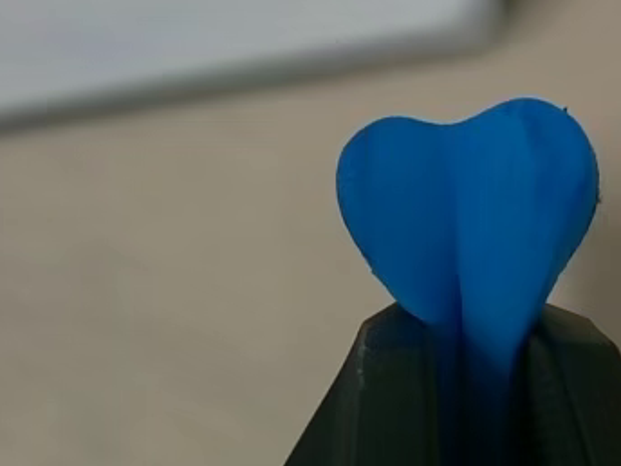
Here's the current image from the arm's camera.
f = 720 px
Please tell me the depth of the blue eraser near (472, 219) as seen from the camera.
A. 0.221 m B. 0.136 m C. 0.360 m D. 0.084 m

D. 0.084 m

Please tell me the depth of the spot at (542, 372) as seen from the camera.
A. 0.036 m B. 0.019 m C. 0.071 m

C. 0.071 m

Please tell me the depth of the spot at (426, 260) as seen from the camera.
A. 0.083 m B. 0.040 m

A. 0.083 m

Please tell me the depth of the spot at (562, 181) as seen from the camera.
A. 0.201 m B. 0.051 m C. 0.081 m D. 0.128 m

C. 0.081 m

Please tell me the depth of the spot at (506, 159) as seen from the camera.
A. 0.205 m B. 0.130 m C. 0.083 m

C. 0.083 m

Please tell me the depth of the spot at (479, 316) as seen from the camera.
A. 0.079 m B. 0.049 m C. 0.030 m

A. 0.079 m

